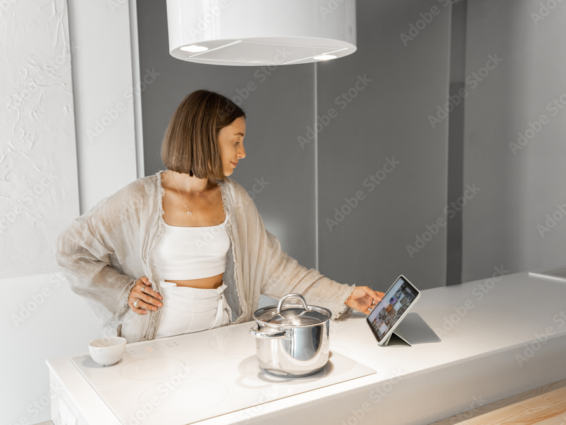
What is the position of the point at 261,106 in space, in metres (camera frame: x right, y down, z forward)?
(-0.14, -0.70, 3.34)

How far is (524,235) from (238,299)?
1.89 m

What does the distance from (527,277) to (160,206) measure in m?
1.46

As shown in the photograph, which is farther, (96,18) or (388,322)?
(96,18)

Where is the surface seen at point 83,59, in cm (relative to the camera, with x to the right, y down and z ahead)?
(-89, -68, 229)

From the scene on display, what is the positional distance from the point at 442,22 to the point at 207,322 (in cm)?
279

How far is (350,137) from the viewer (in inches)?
145

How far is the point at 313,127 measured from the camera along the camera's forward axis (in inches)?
142

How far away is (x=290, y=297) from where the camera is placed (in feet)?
3.84

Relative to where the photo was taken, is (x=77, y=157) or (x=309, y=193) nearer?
(x=77, y=157)

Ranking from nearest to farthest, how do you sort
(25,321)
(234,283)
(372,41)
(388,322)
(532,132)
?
1. (388,322)
2. (234,283)
3. (25,321)
4. (532,132)
5. (372,41)

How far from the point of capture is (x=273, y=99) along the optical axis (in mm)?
3386

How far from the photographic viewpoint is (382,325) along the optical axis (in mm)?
1372

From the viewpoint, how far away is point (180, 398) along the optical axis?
1.02 metres

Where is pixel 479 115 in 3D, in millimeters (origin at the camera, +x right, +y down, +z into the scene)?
(1236, -612, 3184)

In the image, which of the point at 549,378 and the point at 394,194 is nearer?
the point at 549,378

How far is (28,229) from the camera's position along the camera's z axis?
7.37 ft

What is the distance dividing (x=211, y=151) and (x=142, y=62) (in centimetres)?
143

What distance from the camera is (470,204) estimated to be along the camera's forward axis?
333cm

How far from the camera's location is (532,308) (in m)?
1.64

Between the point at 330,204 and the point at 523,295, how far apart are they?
78.8 inches

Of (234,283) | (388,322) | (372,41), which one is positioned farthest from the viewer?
(372,41)

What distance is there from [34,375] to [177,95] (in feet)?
5.33
